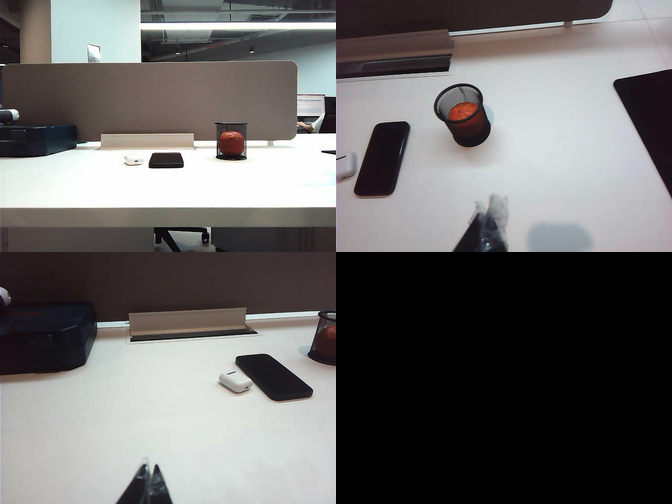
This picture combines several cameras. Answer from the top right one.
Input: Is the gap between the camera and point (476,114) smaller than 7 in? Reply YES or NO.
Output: NO
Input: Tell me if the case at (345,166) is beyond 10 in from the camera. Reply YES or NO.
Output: YES
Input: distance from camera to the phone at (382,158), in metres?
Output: 0.496 m
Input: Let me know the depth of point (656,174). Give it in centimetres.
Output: 41.6 cm
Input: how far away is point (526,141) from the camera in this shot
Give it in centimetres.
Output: 48.8 cm
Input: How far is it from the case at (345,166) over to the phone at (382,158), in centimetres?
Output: 7.2 cm
